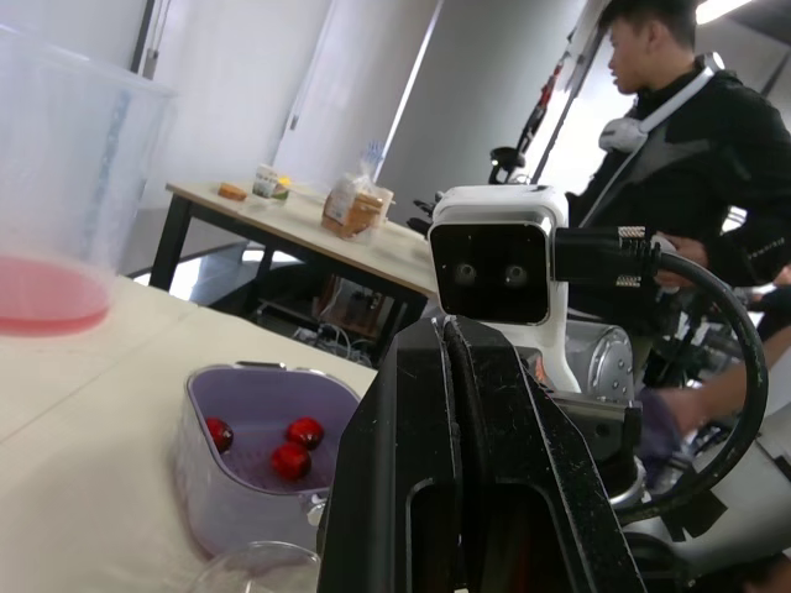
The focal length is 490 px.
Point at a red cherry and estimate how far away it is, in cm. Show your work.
Position in the image: (289, 460)
Endpoints: (278, 448), (305, 475)
Size in pixels = sqrt((305 - 278)^2 + (475 - 448)^2) = 38 px
True size ≈ 3.1 cm
Depth = focal length * true size / size in pixels = 490 * 3.1 / 38 = 40.0 cm
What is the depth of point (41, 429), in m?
0.364
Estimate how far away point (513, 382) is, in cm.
6.9
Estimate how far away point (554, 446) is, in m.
0.062
